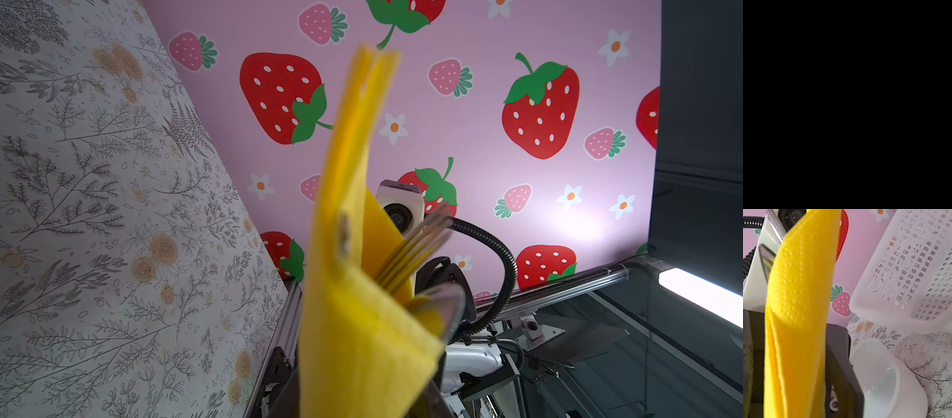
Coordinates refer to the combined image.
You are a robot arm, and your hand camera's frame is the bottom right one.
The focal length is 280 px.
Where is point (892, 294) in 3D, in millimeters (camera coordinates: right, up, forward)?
(76, 32, 536)

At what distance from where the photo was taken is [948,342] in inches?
17.22

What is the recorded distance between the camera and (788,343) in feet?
0.295

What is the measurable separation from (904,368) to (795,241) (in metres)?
0.333

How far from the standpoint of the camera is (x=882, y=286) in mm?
532

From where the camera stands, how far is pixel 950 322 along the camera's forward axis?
11.70 inches

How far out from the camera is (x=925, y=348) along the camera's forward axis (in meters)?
0.469

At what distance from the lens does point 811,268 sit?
10.0 centimetres

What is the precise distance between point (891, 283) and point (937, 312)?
0.094m

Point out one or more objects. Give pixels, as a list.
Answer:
- smooth white tray [889,400]

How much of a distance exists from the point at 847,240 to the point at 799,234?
0.759 m

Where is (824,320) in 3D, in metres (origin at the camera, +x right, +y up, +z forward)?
(-0.009, -0.002, 0.103)

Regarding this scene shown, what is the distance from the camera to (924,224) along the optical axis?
1.790ft

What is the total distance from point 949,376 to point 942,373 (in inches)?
0.55

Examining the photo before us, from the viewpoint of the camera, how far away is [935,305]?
49.5 centimetres
